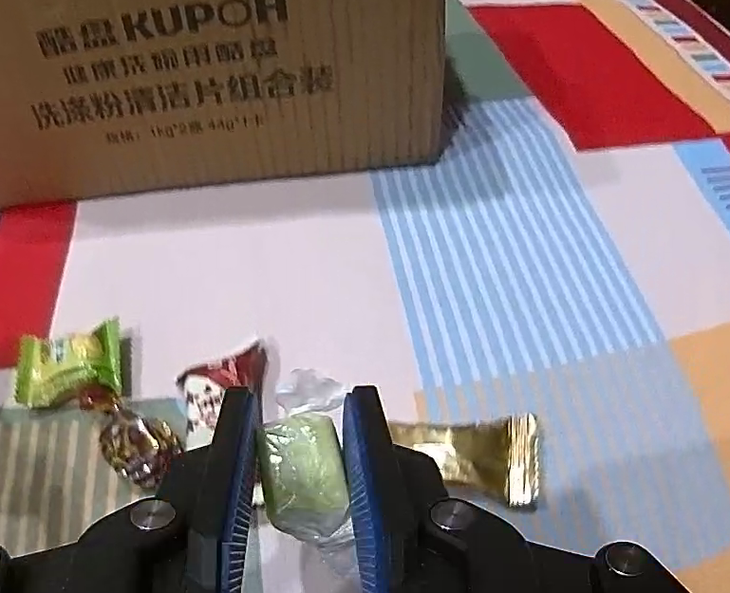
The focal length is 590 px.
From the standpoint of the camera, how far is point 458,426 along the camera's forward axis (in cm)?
18.8

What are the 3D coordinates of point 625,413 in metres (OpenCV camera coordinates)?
(0.093, 0.042, 0.191)

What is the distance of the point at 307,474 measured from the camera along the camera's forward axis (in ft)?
0.365

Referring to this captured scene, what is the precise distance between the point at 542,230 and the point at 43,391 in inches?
8.37

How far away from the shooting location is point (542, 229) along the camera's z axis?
247 millimetres

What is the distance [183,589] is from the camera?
70 millimetres

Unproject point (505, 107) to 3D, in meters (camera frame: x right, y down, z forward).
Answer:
(0.079, -0.102, 0.304)

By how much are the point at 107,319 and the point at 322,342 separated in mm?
88

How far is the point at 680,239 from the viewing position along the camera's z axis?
0.240m

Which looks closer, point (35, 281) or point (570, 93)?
point (35, 281)

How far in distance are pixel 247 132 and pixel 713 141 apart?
25.6 cm

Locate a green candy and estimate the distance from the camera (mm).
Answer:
(301, 471), 111 mm

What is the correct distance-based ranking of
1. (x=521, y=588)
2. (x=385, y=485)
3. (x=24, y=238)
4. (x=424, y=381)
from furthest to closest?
(x=24, y=238) → (x=424, y=381) → (x=385, y=485) → (x=521, y=588)

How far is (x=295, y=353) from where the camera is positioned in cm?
21.1

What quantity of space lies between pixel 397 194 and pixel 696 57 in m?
0.272

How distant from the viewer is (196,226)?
9.92 inches

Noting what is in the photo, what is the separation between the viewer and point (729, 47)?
0.360 m

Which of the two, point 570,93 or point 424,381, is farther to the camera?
point 570,93
